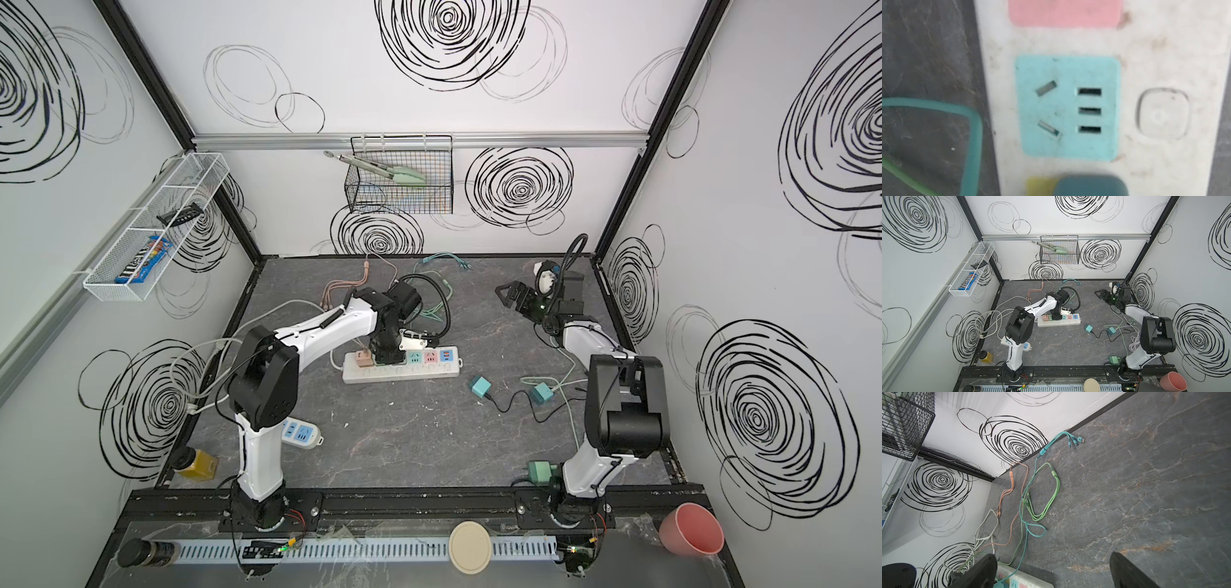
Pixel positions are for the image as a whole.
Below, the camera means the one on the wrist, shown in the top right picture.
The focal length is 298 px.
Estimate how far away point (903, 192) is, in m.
0.160
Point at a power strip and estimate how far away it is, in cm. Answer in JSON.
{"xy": [1198, 57], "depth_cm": 8.8}
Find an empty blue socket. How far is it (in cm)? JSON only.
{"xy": [1067, 107], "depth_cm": 9.8}
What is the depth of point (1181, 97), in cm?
9.2
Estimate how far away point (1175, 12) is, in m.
0.084
